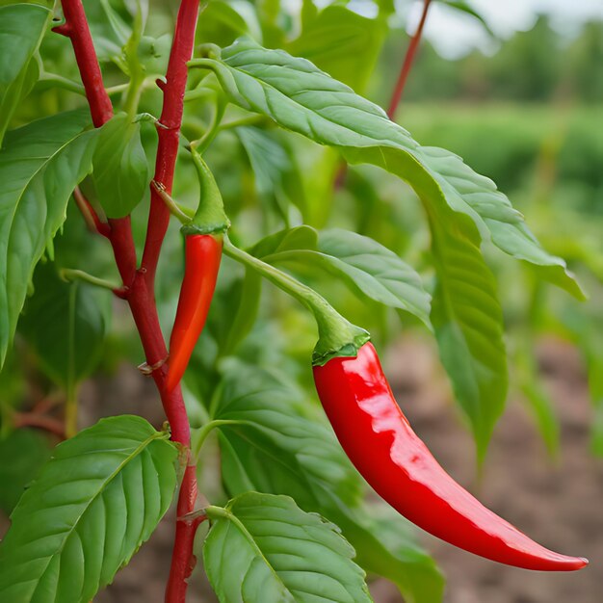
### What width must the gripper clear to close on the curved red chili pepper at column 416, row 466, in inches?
about 0.8 in

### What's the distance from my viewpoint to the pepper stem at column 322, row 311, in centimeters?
about 35.5 cm

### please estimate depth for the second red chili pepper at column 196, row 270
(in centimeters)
about 34.7 cm

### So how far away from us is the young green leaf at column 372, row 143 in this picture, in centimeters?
about 32.2 cm

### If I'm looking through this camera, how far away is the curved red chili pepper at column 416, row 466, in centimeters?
about 35.9 cm

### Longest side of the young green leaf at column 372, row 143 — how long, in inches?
about 4.8 in

